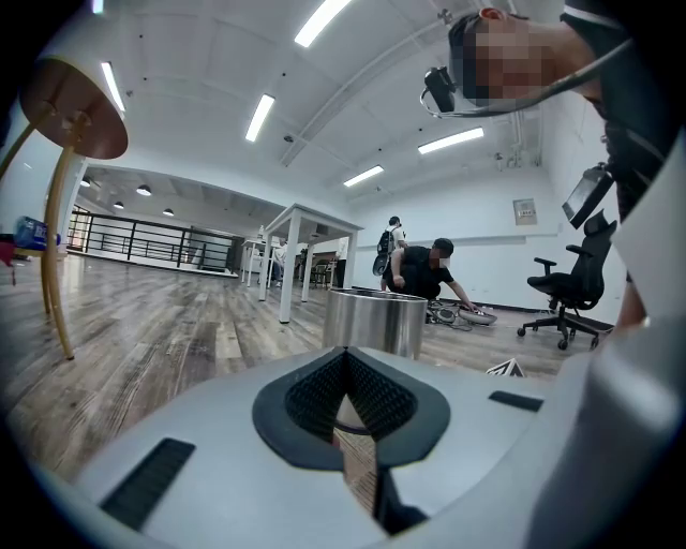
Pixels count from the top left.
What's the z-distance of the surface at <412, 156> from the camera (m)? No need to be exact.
Around 3.17 m.
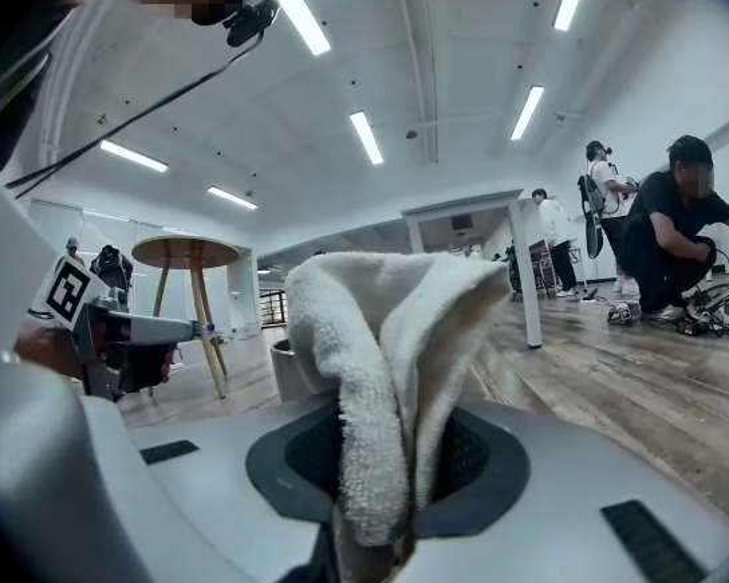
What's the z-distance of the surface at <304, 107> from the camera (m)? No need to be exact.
Around 2.67 m.
